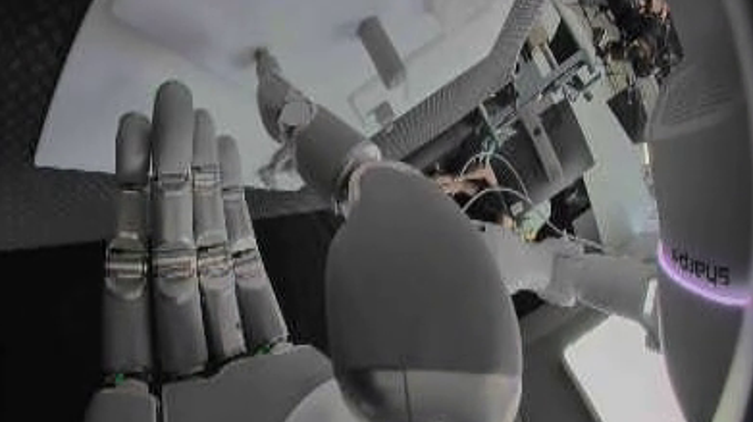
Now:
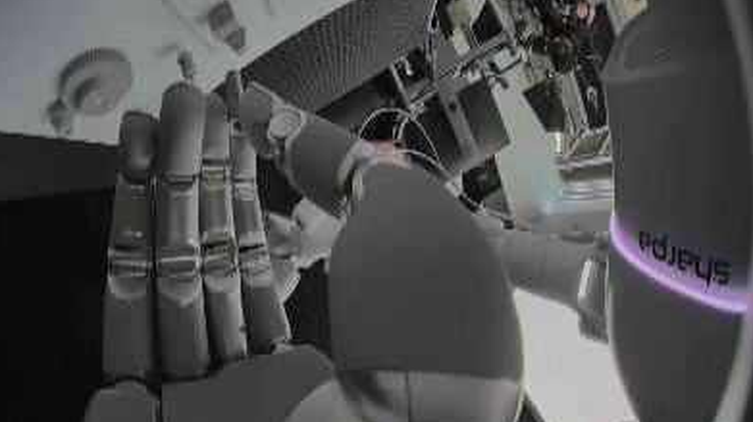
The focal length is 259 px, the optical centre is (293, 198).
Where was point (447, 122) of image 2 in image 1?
[533, 147]
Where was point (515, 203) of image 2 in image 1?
[605, 225]
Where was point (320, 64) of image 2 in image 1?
[427, 116]
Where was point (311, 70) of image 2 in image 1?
[419, 122]
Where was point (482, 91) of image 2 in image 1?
[564, 111]
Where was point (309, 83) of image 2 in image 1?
[416, 131]
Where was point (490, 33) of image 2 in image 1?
[568, 52]
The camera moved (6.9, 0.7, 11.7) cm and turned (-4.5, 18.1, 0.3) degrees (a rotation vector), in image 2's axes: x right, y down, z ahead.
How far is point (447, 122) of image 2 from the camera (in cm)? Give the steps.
In image 1: (533, 147)
Lens distortion: too large to triangulate
Depth by eye ≈ 111.8 cm
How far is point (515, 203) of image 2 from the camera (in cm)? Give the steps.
In image 1: (605, 225)
Lens distortion: too large to triangulate
Depth by eye ≈ 278.0 cm
